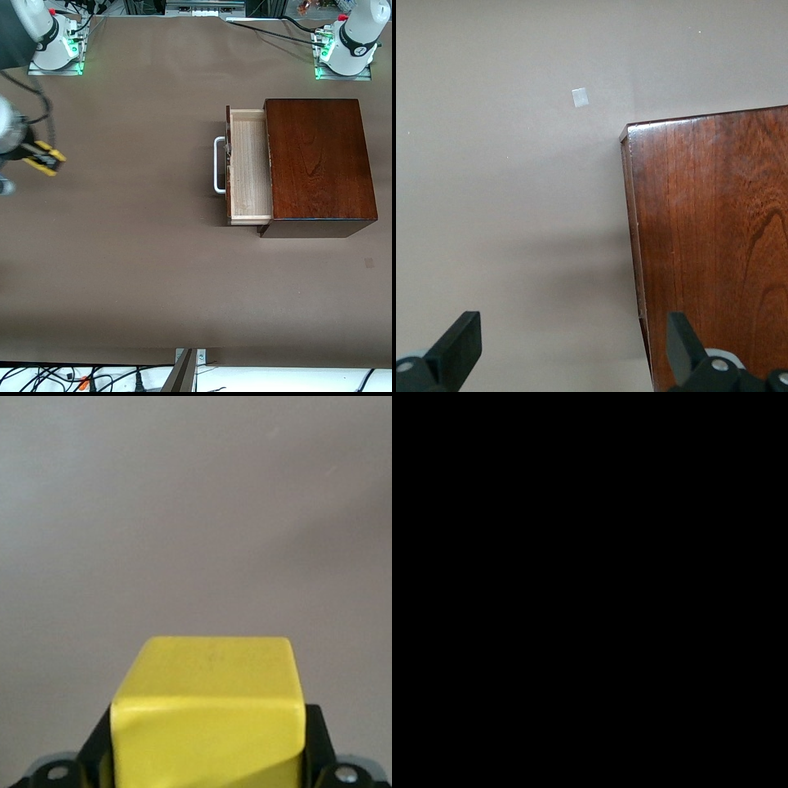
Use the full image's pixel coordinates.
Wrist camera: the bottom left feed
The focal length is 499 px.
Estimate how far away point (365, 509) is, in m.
0.499
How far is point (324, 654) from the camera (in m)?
0.535
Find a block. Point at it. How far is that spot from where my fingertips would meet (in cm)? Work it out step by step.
Where the fingertips would meet: pixel (218, 732), depth ≈ 16.4 cm
Block: pixel (206, 734), depth ≈ 13.2 cm
Ahead = object depth - fingertip depth = 13.2 - 16.4 = -3.2 cm
Right of the fingertips ≈ -0.1 cm
Down from the fingertips ≈ -1.1 cm
Straight-line distance = √(ahead² + right² + down²) = √((-3.2)² + (-0.1)² + (-1.1)²) = 3.4 cm
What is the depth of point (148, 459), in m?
0.469
